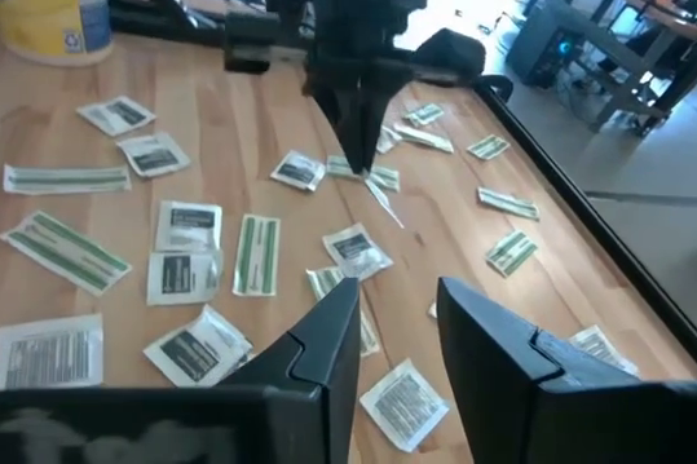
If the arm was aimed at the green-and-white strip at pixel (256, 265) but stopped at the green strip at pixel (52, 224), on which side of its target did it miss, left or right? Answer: Left.
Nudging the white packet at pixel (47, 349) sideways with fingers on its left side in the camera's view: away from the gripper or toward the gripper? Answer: Toward the gripper.
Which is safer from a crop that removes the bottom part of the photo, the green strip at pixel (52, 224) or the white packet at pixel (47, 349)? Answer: The green strip.
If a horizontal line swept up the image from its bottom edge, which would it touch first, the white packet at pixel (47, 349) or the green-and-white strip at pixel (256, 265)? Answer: The white packet.
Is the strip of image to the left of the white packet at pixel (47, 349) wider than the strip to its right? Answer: No.
